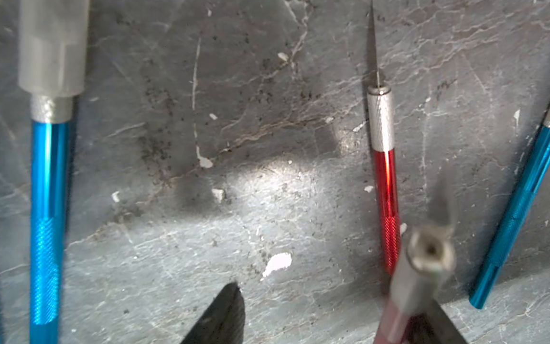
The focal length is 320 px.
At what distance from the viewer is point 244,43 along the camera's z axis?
0.292 feet

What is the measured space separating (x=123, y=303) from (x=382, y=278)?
0.102 m

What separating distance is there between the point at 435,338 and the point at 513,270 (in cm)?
12.0

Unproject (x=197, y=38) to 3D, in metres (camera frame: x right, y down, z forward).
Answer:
(-0.021, -0.034, 0.087)

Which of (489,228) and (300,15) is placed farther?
(489,228)

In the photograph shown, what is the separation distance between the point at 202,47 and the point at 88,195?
55 millimetres

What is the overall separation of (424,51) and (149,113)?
3.39 inches

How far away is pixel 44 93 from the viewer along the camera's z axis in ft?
0.265

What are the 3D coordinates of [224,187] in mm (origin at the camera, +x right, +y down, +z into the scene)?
(-16, 4, 112)

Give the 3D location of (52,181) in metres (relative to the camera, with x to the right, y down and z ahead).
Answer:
(-0.057, 0.001, 0.096)

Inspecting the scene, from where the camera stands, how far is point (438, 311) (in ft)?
0.273

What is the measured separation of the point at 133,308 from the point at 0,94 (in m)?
0.079

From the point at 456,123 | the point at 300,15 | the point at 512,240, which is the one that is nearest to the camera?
the point at 300,15

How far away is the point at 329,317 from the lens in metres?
0.153

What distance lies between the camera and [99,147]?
0.101 meters

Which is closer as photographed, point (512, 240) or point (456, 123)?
point (456, 123)

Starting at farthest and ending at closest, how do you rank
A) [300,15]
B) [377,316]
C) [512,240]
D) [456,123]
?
[377,316] → [512,240] → [456,123] → [300,15]

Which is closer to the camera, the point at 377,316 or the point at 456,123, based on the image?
the point at 456,123

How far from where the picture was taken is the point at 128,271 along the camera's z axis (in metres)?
0.124

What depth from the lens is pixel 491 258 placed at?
0.477 feet

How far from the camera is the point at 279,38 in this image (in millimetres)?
89

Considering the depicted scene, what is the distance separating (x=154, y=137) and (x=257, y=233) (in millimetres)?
48

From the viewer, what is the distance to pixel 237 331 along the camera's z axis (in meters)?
0.109
